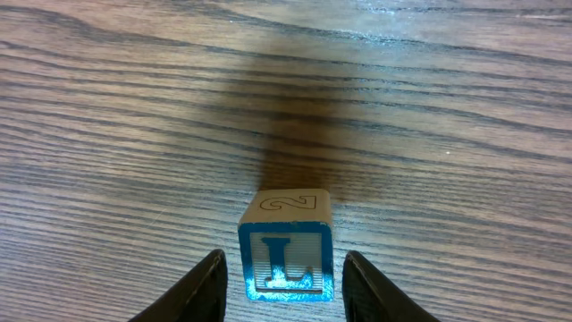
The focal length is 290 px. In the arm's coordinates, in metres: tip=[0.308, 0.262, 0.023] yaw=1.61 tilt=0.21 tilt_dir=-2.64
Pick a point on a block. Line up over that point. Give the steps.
Block: at (284, 224)
Spot straight below the gripper: (282, 266)
Error right in the picture ≈ 0.001 m
Error up in the picture ≈ 0.015 m
Picture right, in the arm's axes = (cos(yaw), sin(yaw)) = (cos(1.61), sin(1.61)) = (-0.039, 0.999)
Picture up, in the arm's axes = (-sin(yaw), cos(yaw)) = (-0.999, -0.039)
Move = error right * picture right + error up * picture up = 0.001 * (-0.039, 0.999) + 0.015 * (-0.999, -0.039) = (-0.015, 0.000) m
Goal = tip + move = (0.308, 0.262) + (-0.015, 0.000) = (0.293, 0.262) m
Distance to move = sqrt((-0.015)^2 + 0.000^2) = 0.015 m
Lined up before the move (within 0.02 m)? 0.015 < 0.02, so yes
